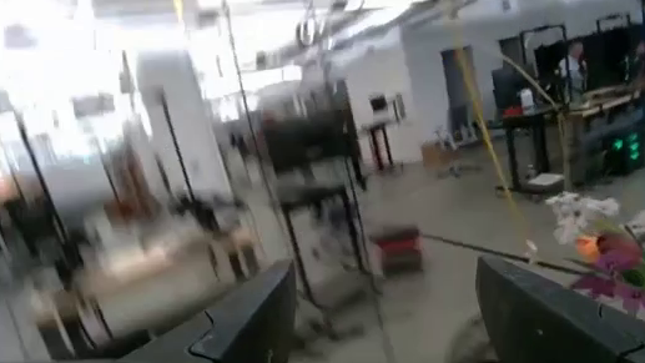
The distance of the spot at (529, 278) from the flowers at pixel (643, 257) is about 0.45 m.
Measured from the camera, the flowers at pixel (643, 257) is 0.41 m away.
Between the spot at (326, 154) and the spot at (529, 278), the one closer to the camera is the spot at (529, 278).
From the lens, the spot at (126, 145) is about 3.14 m away.
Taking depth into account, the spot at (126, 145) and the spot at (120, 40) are 0.78 m apart.
